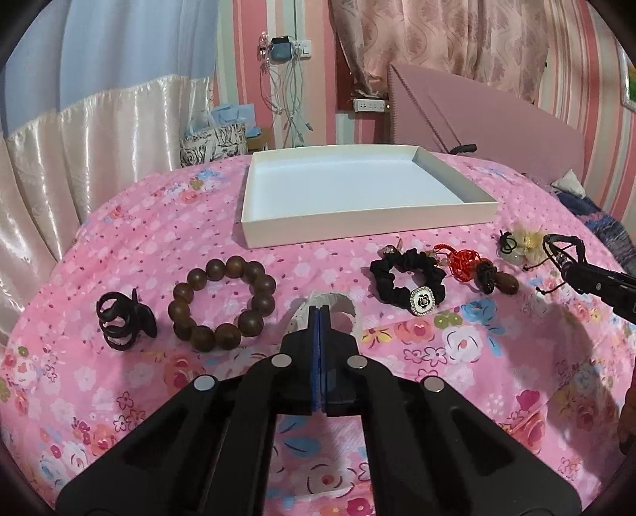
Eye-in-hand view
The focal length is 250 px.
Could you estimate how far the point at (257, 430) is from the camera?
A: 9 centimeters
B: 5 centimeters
B: 5 centimeters

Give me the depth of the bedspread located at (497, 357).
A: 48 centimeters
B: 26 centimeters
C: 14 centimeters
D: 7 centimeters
C: 14 centimeters

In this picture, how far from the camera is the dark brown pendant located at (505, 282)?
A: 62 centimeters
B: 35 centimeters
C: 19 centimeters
C: 19 centimeters

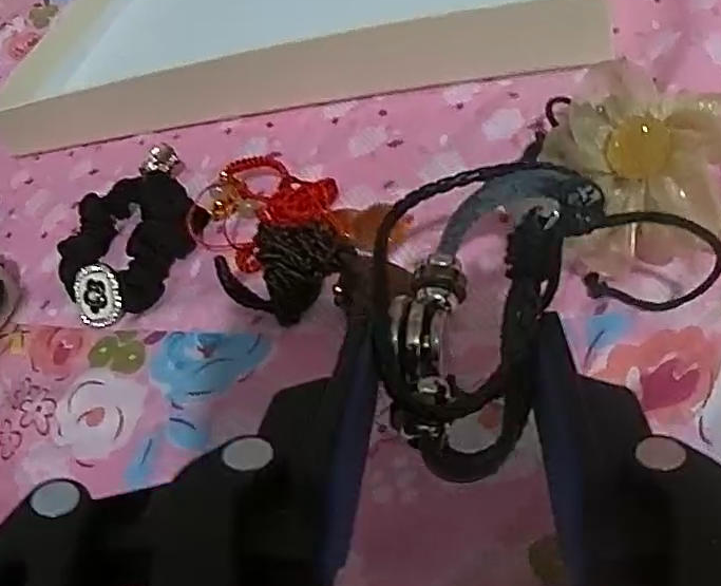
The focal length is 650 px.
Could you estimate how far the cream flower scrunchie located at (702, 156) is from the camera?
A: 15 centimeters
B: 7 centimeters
A: 15 centimeters

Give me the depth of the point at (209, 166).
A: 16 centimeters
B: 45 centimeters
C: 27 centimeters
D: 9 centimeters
C: 27 centimeters

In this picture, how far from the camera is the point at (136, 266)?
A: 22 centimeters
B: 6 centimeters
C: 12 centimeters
A: 22 centimeters

